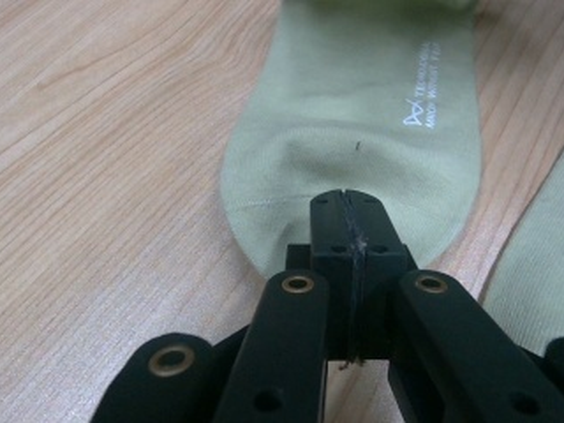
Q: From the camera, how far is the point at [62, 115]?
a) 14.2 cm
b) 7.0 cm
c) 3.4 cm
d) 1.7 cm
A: a
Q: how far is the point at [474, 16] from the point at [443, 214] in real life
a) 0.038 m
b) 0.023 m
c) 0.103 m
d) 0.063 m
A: c
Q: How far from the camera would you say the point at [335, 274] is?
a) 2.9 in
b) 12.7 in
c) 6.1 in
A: a
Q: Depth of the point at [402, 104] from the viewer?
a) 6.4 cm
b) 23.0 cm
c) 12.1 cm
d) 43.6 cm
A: c
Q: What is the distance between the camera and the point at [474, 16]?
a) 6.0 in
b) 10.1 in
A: a
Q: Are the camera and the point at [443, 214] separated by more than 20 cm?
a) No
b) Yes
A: a
